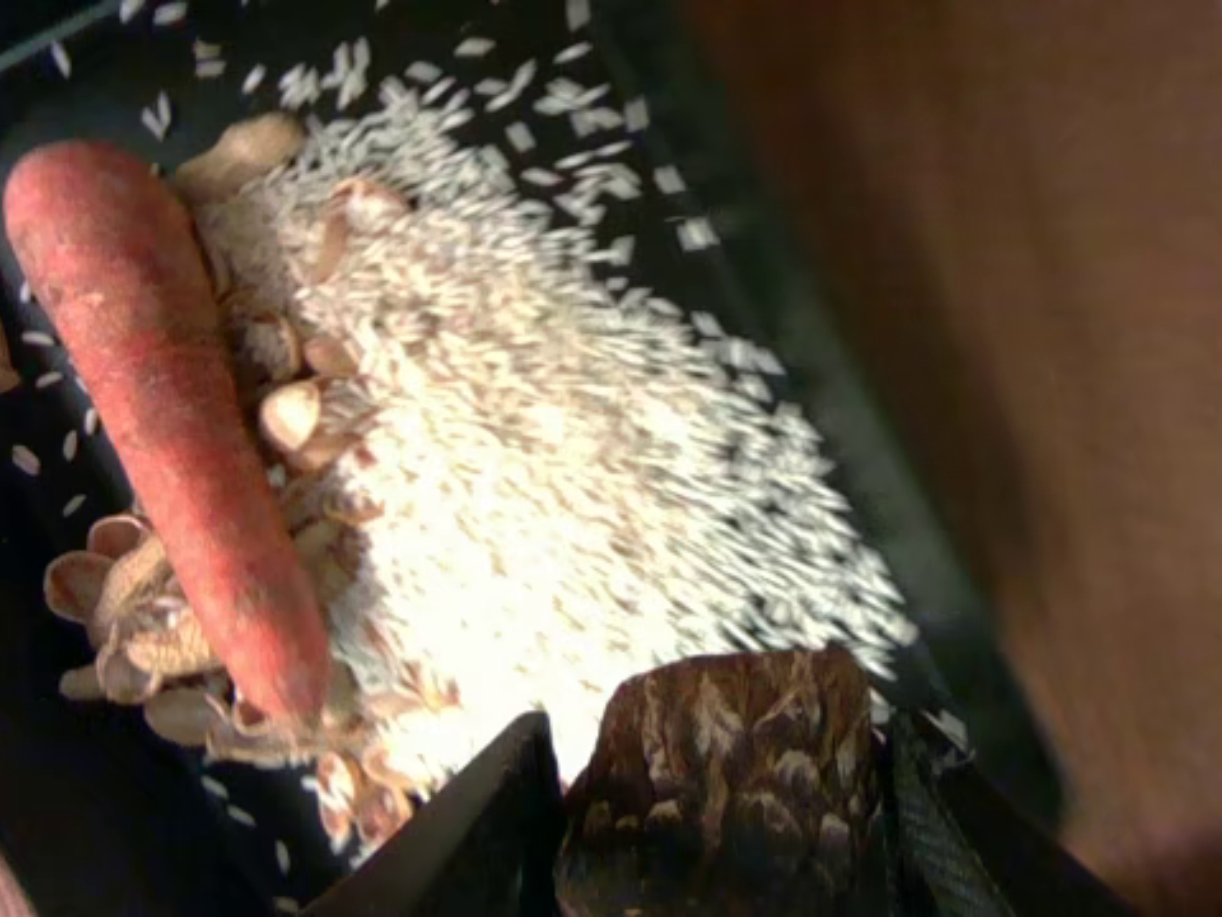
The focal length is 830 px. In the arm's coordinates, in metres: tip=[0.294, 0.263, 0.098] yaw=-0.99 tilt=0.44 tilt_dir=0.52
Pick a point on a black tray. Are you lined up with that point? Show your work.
Black tray: pixel (77, 785)
Where the gripper would land: (720, 753)
Error right in the image ≈ -0.134 m
Error up in the image ≈ -0.039 m
Image right, in the arm's axes = (cos(yaw), sin(yaw)) = (cos(-0.99), sin(-0.99)) = (0.549, -0.836)
Image up, in the arm's axes = (-sin(yaw), cos(yaw)) = (0.836, 0.549)
Move = error right * image right + error up * image up = -0.134 * (0.549, -0.836) + (-0.039) * (0.836, 0.549) = (-0.106, 0.091) m
Goal = tip + move = (0.294, 0.263) + (-0.106, 0.091) = (0.188, 0.354) m
Distance to move = sqrt((-0.106)^2 + 0.091^2) = 0.140 m
Lined up (within 0.02 m)? 0.140 >= 0.02, so no
